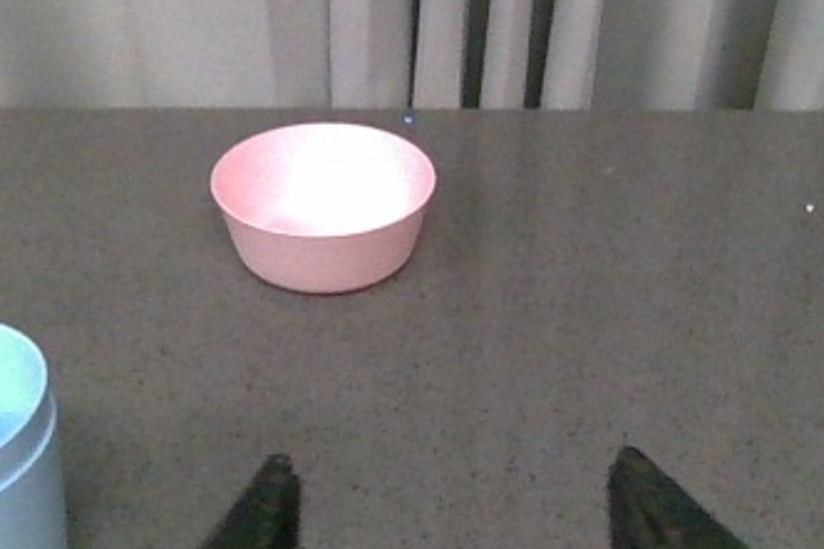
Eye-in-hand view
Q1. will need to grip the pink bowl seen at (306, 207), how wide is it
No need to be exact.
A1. 11 centimetres.

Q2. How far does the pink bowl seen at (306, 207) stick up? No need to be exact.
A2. 5 centimetres.

